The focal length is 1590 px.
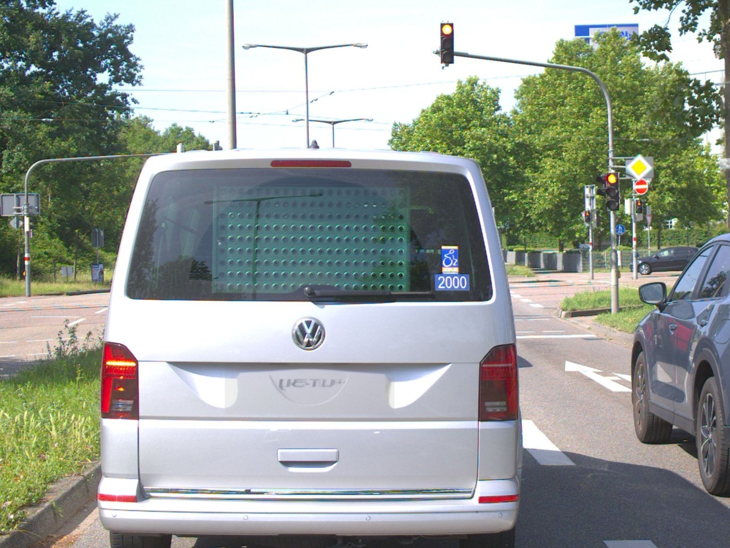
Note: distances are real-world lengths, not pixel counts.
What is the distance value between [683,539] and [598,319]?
84.8ft

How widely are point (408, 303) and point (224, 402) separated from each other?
2.79 feet

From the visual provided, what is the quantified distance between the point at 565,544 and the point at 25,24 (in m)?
73.0

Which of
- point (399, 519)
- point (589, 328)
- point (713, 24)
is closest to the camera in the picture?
point (399, 519)

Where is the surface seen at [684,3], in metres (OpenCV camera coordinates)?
(5.57, -4.66, 27.53)

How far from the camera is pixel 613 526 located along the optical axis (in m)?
8.79

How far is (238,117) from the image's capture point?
3161cm

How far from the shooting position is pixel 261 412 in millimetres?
6431

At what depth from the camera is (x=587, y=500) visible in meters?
9.69

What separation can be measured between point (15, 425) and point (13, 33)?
68.3 metres

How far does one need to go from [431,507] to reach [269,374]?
851 millimetres

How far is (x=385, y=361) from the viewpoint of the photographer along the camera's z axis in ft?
22.1

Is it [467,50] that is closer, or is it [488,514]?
[488,514]

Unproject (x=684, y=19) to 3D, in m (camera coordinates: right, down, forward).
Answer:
(5.52, -4.37, 27.37)

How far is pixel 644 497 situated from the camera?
9964mm

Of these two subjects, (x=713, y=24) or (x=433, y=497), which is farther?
(x=713, y=24)

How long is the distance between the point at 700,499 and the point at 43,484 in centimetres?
407

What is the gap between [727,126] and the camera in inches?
1063

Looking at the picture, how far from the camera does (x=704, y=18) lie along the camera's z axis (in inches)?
1064

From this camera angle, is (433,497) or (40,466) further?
(40,466)

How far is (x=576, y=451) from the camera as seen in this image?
39.4 feet

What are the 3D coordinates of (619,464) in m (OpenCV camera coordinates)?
(1.86, 1.38, 11.54)

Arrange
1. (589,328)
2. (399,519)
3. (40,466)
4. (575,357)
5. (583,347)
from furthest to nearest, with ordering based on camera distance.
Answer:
1. (589,328)
2. (583,347)
3. (575,357)
4. (40,466)
5. (399,519)
